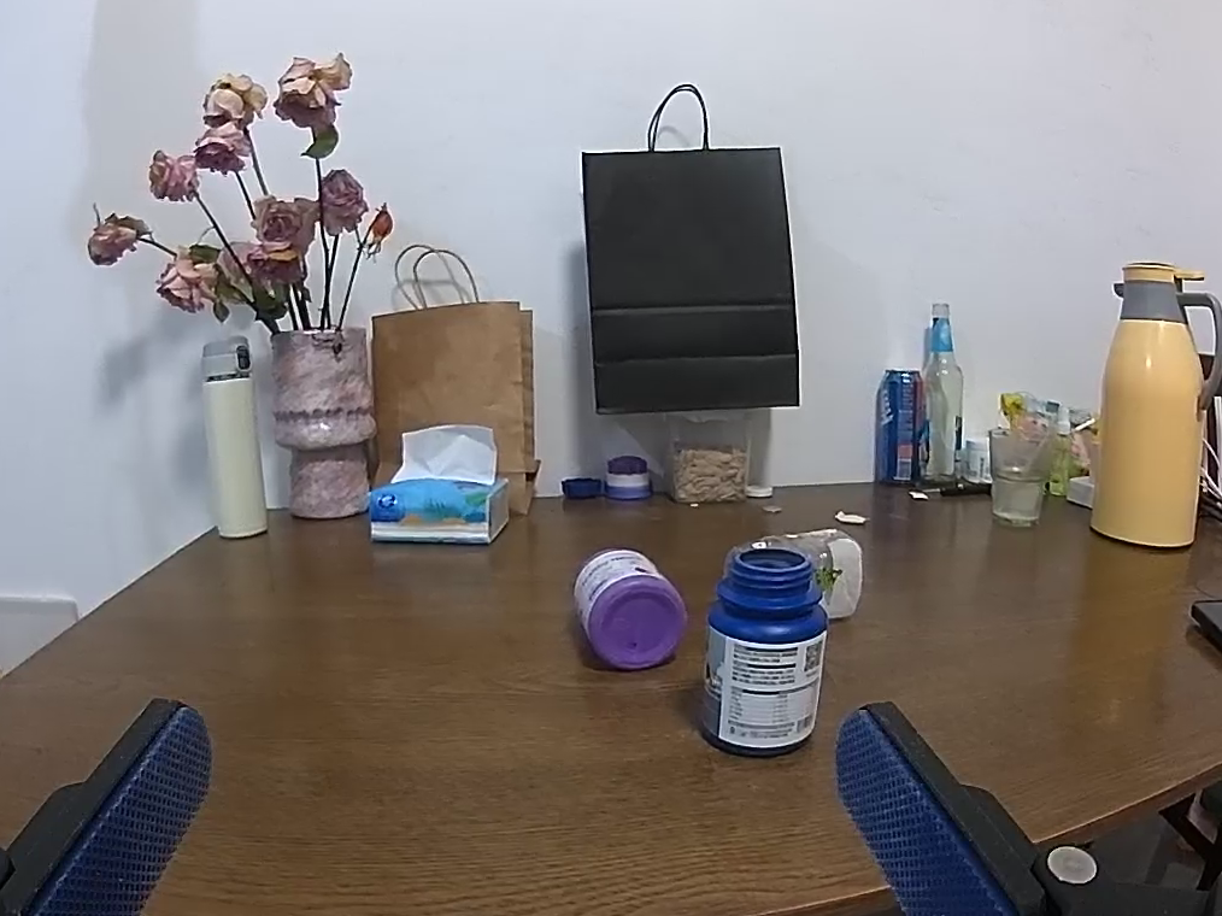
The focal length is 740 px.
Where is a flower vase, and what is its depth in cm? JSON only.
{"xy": [321, 373], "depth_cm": 88.5}
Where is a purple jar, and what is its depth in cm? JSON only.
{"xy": [629, 606], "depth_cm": 45.8}
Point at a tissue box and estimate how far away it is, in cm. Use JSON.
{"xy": [407, 509], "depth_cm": 78.9}
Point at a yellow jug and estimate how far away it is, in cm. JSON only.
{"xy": [1151, 340], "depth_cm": 58.2}
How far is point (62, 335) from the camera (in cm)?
98.8
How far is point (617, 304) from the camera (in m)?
0.871
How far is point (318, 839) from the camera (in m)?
0.303
